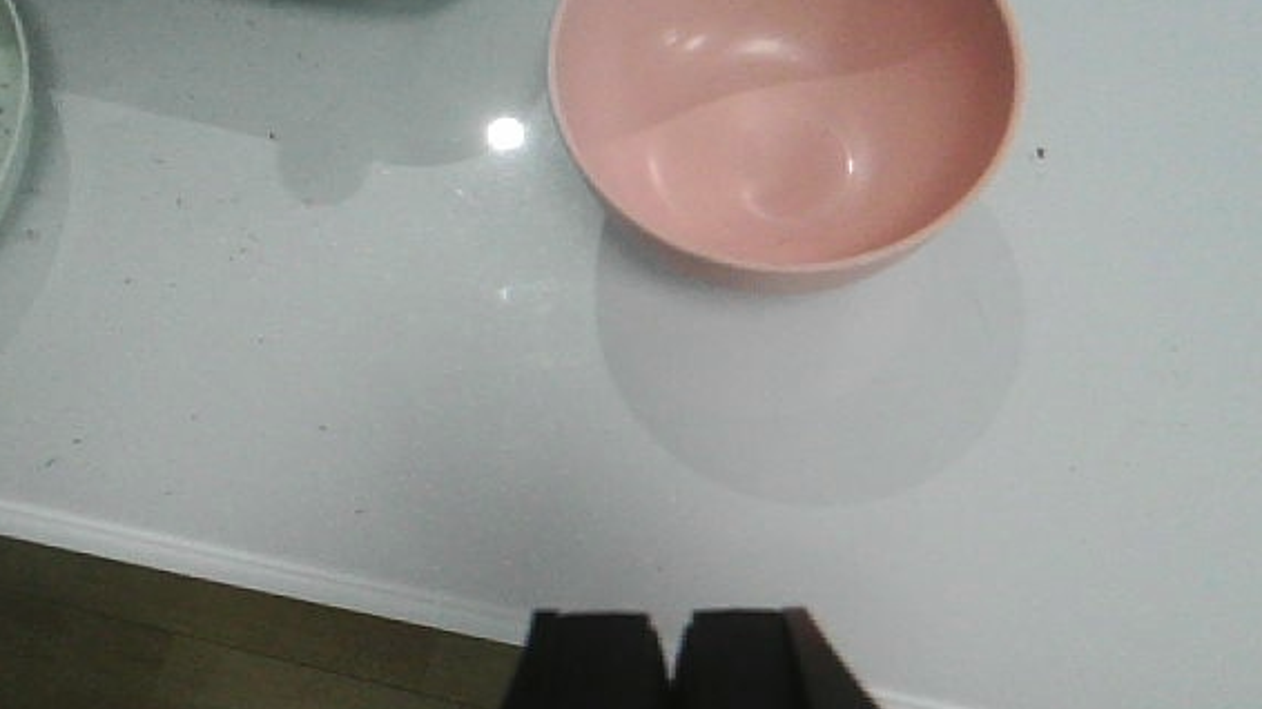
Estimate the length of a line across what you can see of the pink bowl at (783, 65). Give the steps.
Real span ≈ 13.4 cm
Opposite edges: (551, 81), (1020, 81)
Span in the image = 1020 − 551 = 469 px
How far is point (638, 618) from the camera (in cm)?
10.3
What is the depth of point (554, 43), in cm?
32.6
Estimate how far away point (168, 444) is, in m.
0.33
